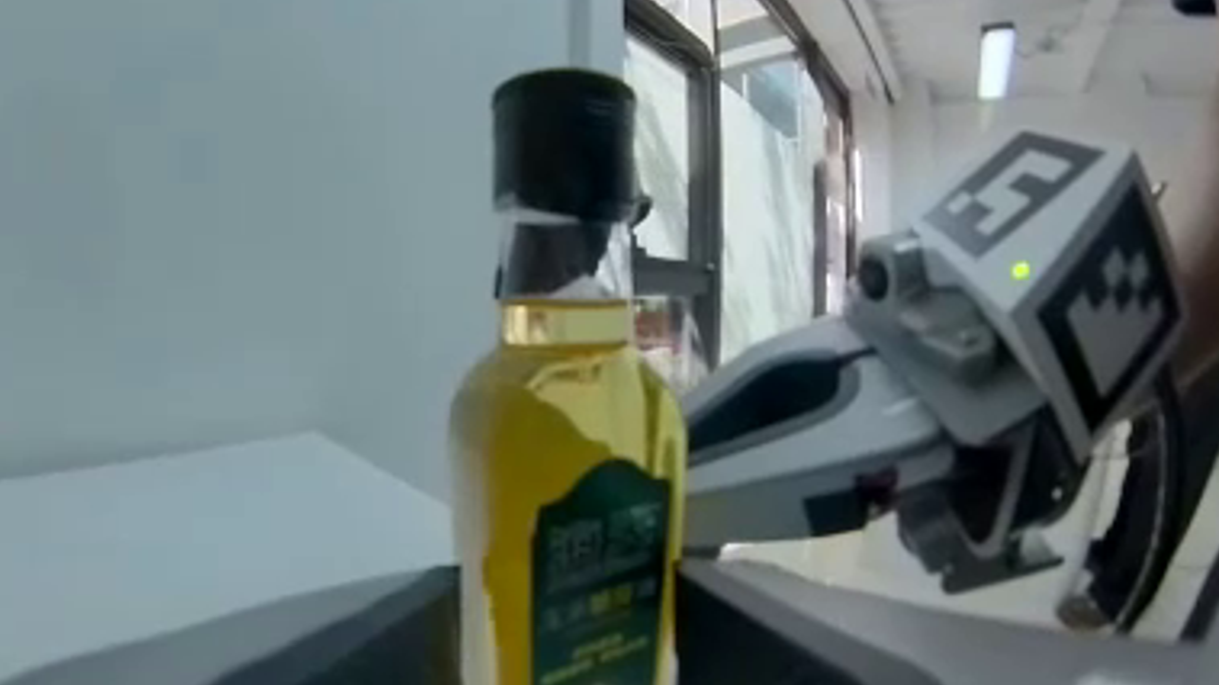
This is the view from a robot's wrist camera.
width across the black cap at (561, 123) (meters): 0.03
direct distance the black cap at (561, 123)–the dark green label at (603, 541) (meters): 0.10
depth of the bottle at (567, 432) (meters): 0.10
